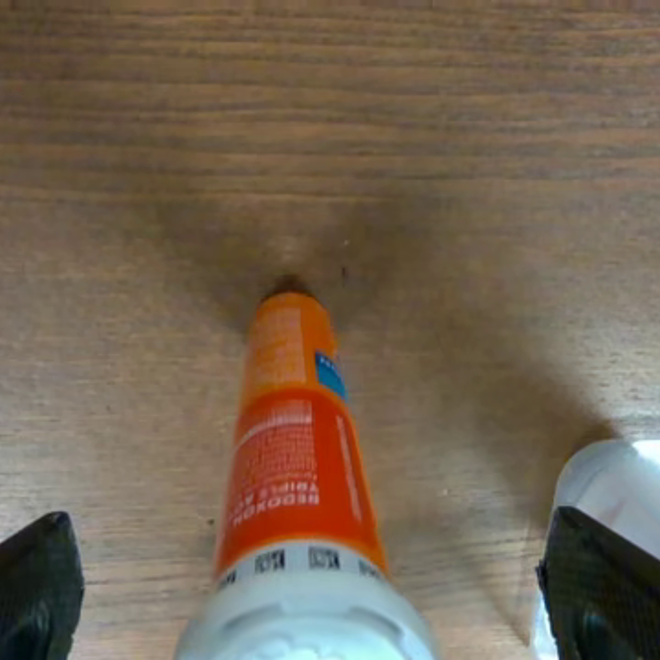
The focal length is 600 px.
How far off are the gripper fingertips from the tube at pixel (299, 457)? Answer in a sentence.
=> The distance separating the tube at pixel (299, 457) from the fingertips is 1.4 cm.
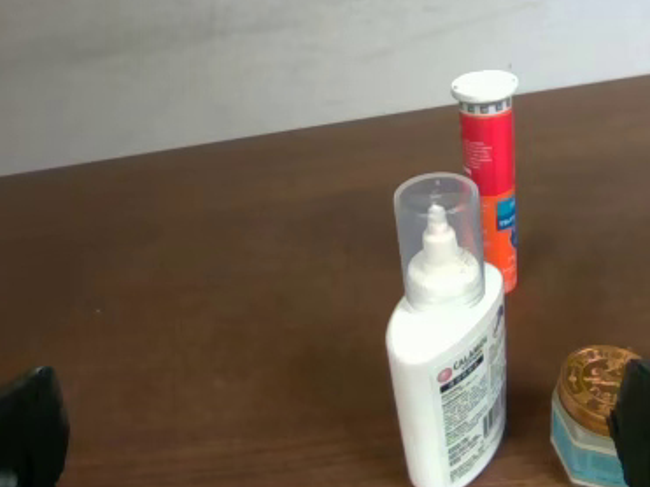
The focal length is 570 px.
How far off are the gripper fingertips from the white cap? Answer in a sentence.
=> The distance separating the white cap from the fingertips is 22.8 cm.
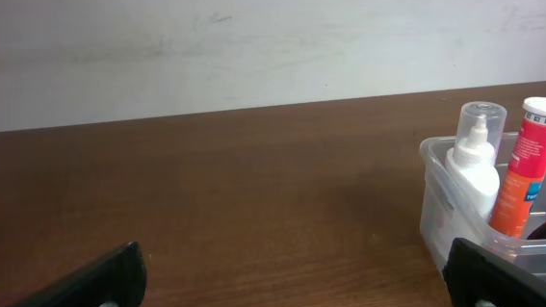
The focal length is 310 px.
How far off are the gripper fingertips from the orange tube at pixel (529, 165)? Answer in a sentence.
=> The distance separating the orange tube at pixel (529, 165) from the fingertips is 26.1 cm.
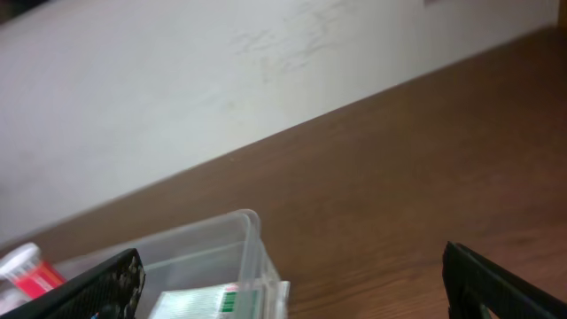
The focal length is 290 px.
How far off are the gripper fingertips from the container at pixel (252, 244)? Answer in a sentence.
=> The distance separating the container at pixel (252, 244) from the fingertips is 13.0 cm.
